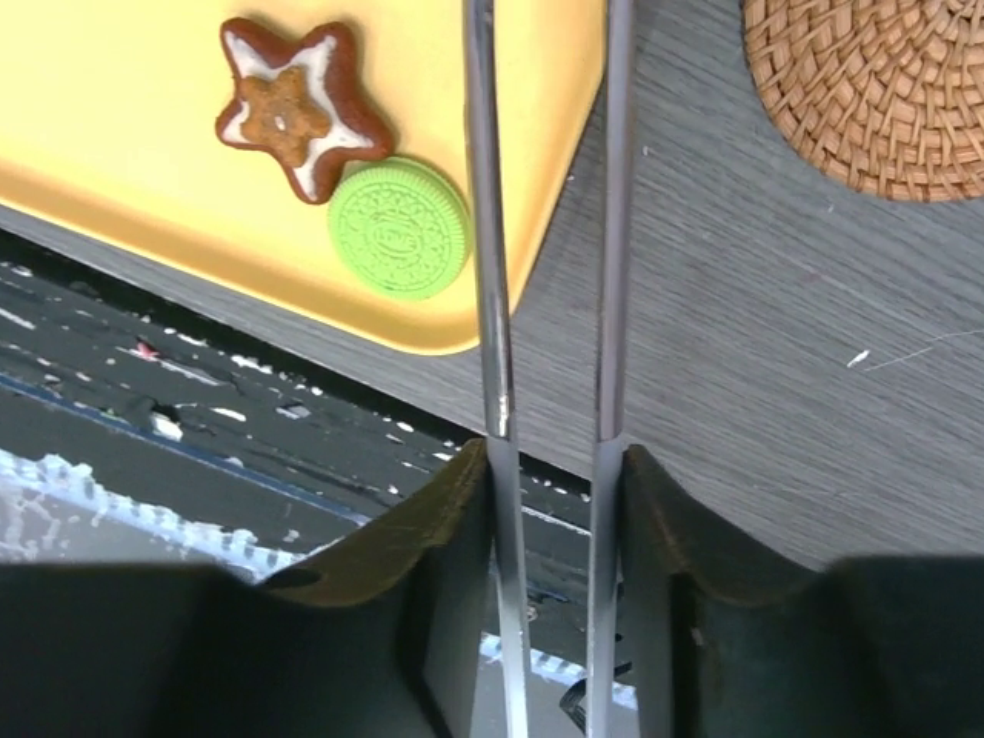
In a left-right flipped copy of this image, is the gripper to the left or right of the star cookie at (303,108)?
Left
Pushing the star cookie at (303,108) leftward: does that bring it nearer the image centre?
No
